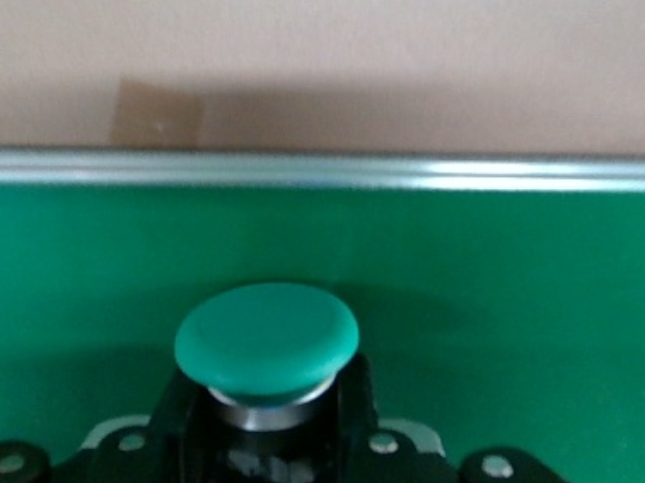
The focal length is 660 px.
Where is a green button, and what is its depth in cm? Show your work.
Position in the image: (267, 340)
Edge pixels: (176, 342), (357, 342)
Span in pixels = 357 - 176 = 181 px
Physical span ≈ 3.8 cm
Depth = focal length × physical span / span in pixels = 660 × 3.8 / 181 = 13.9 cm
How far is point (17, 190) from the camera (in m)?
0.153
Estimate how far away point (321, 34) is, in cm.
21.5
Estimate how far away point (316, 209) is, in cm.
15.3
